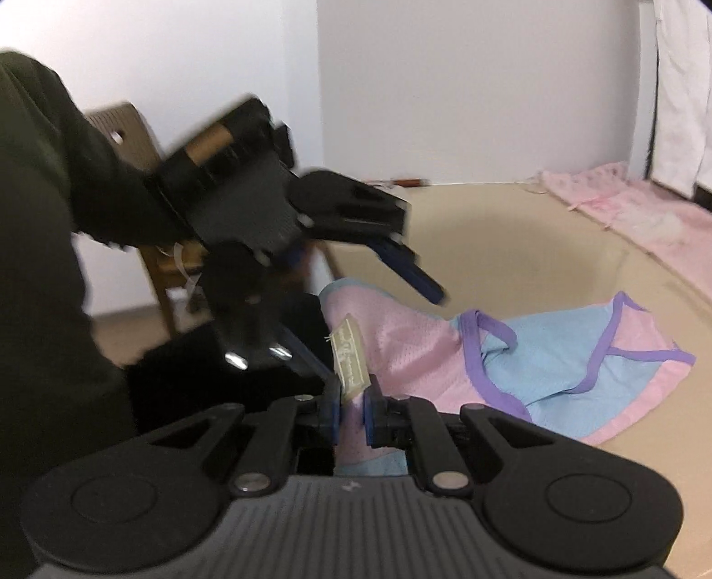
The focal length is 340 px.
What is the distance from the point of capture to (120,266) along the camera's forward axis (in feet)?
3.304

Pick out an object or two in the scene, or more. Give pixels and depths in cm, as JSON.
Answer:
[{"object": "tan mat", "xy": [513, 248], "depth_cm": 40.7}]

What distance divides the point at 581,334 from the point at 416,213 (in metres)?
0.303

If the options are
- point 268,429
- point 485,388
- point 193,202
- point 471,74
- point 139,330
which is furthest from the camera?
point 139,330

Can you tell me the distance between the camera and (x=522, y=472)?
0.175ft

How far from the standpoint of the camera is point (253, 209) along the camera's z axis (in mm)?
213

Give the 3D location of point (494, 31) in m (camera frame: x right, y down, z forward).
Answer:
(0.260, -0.489, 0.465)

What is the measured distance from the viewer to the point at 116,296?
1061 millimetres

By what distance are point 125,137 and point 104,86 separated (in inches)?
7.19

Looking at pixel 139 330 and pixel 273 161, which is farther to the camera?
pixel 139 330

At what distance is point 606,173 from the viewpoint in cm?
65.0

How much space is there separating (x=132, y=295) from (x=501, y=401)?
4.199ft

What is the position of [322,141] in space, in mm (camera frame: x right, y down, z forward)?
(-54, -243, 521)

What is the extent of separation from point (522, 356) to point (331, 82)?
1.550ft

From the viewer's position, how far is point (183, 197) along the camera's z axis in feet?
0.624

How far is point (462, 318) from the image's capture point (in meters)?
0.275

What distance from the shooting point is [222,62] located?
67.4 cm

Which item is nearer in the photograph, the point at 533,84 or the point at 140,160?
the point at 533,84
